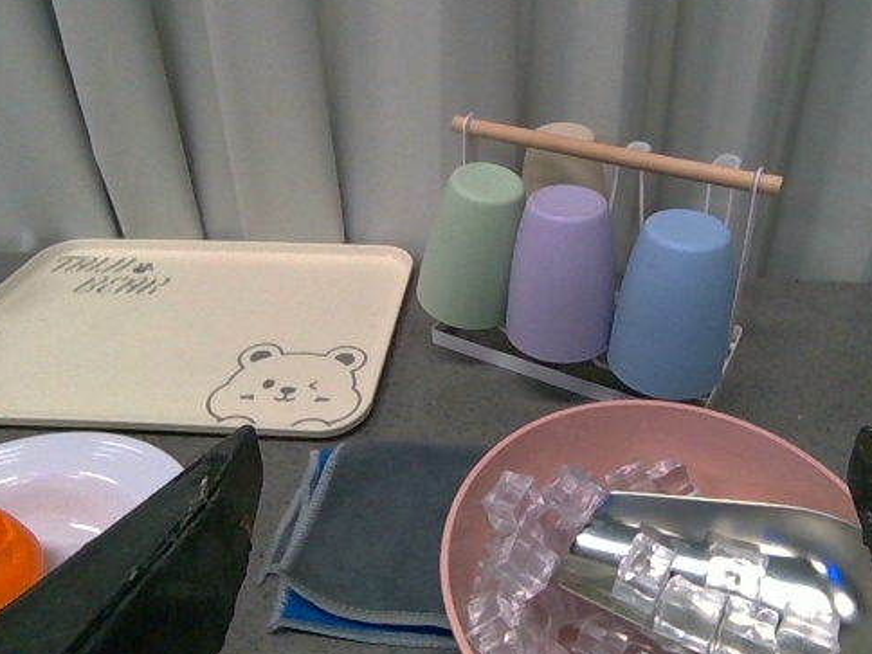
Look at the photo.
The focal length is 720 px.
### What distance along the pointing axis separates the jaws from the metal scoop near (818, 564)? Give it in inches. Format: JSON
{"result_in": 5}

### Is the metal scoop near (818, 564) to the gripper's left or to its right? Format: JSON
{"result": "right"}

